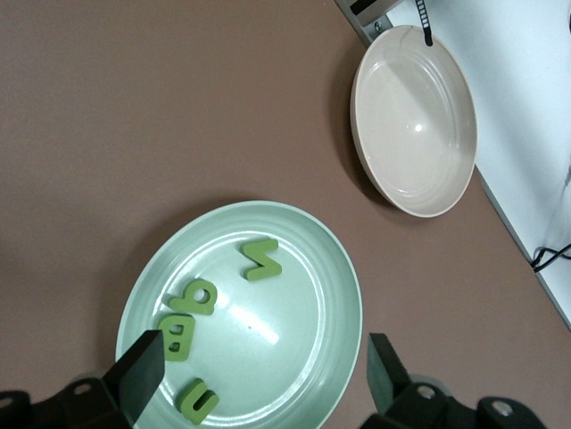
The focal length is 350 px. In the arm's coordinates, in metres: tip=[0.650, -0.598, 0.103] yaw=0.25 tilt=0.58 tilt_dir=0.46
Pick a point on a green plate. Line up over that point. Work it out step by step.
Green plate: pixel (274, 350)
Where the gripper would land: (200, 309)
Error right in the picture ≈ 0.064 m
Error up in the picture ≈ -0.044 m
Picture right, in the arm's axes = (cos(yaw), sin(yaw)) = (cos(0.25), sin(0.25)) = (0.969, 0.247)
Picture up, in the arm's axes = (-sin(yaw), cos(yaw)) = (-0.247, 0.969)
Move = error right × picture right + error up × picture up = 0.064 × (0.969, 0.247) + (-0.044) × (-0.247, 0.969) = (0.073, -0.027) m
Target = tip + move = (0.650, -0.598) + (0.073, -0.027) = (0.723, -0.625) m
Length of the move = √(0.073² + (-0.027)²) = 0.078 m
Lined up before moving (within 0.02 m)? 0.078 ≥ 0.02, so no
